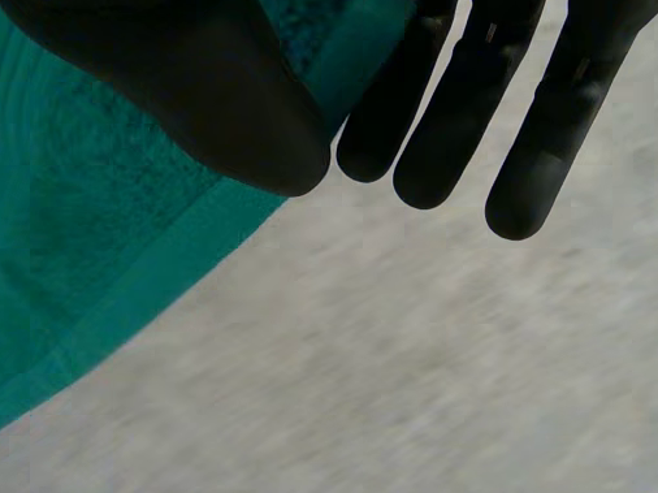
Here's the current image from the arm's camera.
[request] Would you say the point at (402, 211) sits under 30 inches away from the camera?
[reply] yes
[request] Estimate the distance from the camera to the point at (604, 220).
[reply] approximately 27.9 inches
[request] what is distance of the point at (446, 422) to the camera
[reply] approximately 25.0 inches
